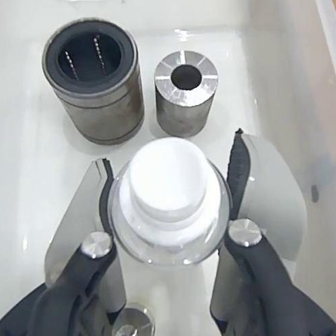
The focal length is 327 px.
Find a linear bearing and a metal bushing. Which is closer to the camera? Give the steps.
Linear bearing: pixel (94, 88), depth ≈ 17.1 cm
Metal bushing: pixel (187, 93), depth ≈ 19.1 cm
Compare the depths: 17.1 < 19.1
Closer: linear bearing
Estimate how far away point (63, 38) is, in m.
0.181
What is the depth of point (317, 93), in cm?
16.5
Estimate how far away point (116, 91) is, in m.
0.173
